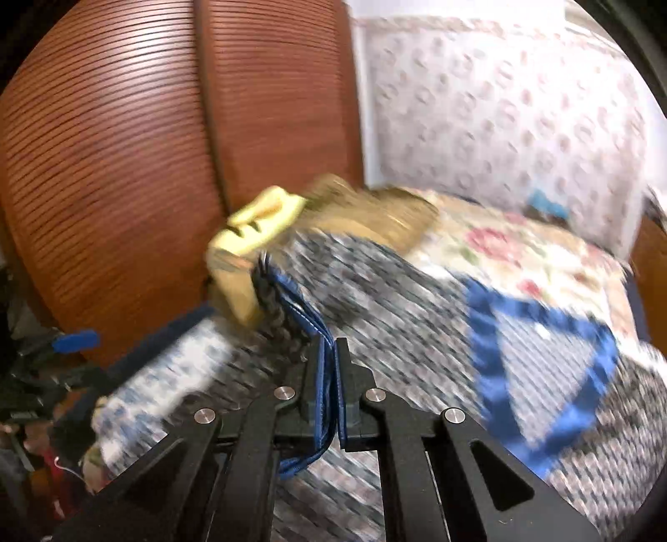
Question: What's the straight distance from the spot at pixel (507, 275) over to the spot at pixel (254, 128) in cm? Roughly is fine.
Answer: about 96 cm

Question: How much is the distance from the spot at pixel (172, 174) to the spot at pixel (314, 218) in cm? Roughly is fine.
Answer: about 58 cm

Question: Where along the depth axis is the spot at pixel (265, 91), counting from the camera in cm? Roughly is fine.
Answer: about 70 cm

